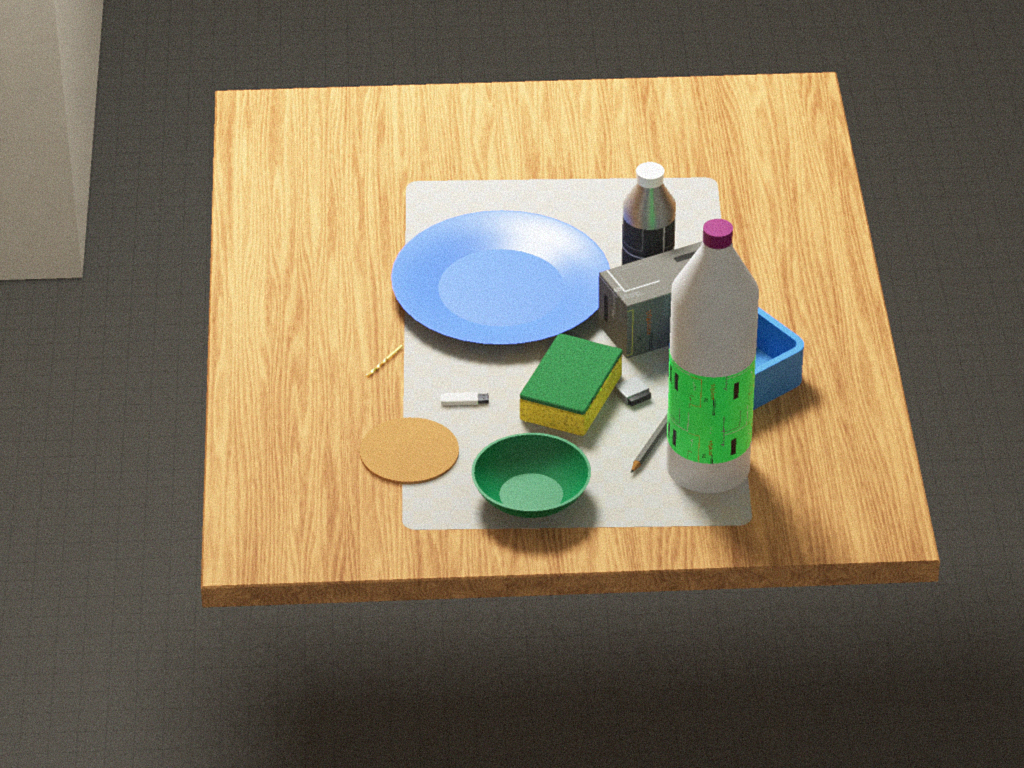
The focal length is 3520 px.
Query: For this image, determine the depth of the sponge at (571, 384).
1) 3.74 m
2) 7.87 m
Result: 1
Query: Depth estimate for the plug at (632, 391), please.
1) 3.77 m
2) 2.31 m
Result: 1
Query: Find the depth of the pencil at (650, 444).
1) 0.85 m
2) 3.70 m
3) 1.77 m
Result: 2
Query: i need the depth for the bowl at (531, 474)
1) 6.10 m
2) 2.21 m
3) 1.33 m
4) 3.67 m
Result: 4
Query: Along the viewing direction, how far away is the spot at pixel (401, 295)?
1) 3.89 m
2) 2.16 m
Result: 1
Query: From this vantage point, how far off is the spot at pixel (403, 459)?
1) 5.91 m
2) 3.69 m
3) 2.31 m
Result: 2
Query: Measure the bowl at (531, 474) to the plug at (632, 391), straight line.
1) 0.17 m
2) 0.27 m
Result: 1
Query: Along the viewing direction, how far away is the spot at pixel (441, 469)?
1) 3.68 m
2) 11.40 m
3) 6.48 m
4) 20.07 m
Result: 1
